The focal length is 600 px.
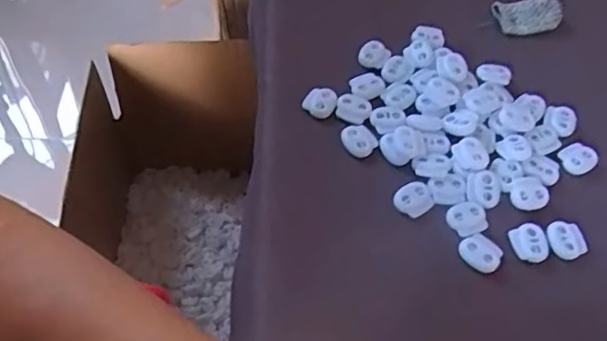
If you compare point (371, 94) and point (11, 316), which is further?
point (371, 94)

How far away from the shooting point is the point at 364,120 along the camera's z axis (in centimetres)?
37.4

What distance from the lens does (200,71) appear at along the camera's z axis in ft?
2.566

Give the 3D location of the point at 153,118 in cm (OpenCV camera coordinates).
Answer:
(-20.8, -7.3, 82.7)

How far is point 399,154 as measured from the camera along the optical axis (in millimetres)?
356

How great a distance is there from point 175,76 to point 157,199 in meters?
0.180

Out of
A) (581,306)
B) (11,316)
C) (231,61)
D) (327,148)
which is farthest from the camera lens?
(231,61)

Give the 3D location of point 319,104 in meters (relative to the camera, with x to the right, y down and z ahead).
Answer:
(0.010, -0.042, 0.376)

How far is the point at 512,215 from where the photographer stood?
0.339 metres

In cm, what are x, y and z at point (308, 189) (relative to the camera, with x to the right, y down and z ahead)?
(0.3, 1.2, 36.1)

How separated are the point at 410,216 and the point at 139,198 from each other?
58.4 centimetres

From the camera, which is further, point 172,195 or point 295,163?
point 172,195

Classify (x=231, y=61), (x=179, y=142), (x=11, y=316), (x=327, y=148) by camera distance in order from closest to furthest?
(x=11, y=316) → (x=327, y=148) → (x=231, y=61) → (x=179, y=142)

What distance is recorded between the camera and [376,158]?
0.362 metres

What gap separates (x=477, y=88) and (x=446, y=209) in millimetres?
97

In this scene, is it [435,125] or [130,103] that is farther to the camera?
[130,103]

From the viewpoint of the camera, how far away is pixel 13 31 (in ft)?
4.724

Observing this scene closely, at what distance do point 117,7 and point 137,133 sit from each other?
2.487 ft

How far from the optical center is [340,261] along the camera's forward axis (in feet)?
1.096

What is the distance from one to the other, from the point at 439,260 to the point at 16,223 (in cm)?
21.3

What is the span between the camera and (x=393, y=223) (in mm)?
339

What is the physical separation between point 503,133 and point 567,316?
0.117 m

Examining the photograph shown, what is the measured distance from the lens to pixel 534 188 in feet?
1.142
